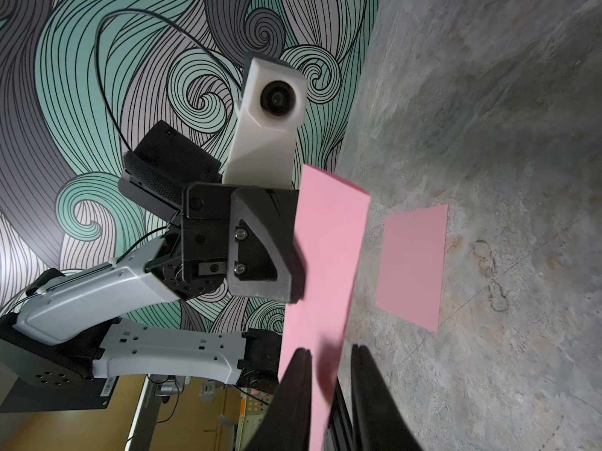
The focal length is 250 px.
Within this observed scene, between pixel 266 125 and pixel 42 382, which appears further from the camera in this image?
pixel 42 382

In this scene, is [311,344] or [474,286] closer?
[311,344]

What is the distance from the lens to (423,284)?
9.88 inches

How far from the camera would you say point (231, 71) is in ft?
1.967

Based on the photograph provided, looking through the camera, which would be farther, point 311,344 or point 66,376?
point 66,376

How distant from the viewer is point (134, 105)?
1.951ft

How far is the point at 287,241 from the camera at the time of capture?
131 millimetres

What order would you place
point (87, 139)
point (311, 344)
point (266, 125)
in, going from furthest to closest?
point (87, 139), point (266, 125), point (311, 344)

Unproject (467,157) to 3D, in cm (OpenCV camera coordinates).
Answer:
(15.3, -5.8, 21.7)

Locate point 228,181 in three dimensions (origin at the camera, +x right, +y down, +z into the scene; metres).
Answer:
(-0.051, -0.029, 0.187)

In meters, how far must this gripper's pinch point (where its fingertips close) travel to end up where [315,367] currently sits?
0.007

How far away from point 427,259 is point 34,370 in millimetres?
476

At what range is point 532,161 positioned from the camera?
0.161 meters

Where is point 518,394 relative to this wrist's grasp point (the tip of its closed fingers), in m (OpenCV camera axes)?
(0.129, 0.052, 0.055)

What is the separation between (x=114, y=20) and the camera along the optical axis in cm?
54.3

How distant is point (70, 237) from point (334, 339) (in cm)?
80.5

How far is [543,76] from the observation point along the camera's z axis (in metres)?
0.163

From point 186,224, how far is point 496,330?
226 mm

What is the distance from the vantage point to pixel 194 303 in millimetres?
784

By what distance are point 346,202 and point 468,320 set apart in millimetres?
183

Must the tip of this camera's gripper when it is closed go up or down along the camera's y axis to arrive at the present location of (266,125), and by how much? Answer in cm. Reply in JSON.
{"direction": "up", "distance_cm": 11.3}

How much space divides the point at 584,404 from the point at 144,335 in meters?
0.491

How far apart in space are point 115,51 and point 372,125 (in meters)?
0.547

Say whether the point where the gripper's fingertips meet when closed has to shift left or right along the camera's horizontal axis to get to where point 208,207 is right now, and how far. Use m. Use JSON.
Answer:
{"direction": "left", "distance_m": 0.069}

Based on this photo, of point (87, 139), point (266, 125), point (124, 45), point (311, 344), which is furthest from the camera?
point (87, 139)

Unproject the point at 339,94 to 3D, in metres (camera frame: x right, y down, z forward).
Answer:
(0.104, -0.315, 0.645)

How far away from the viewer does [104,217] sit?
66.1 centimetres
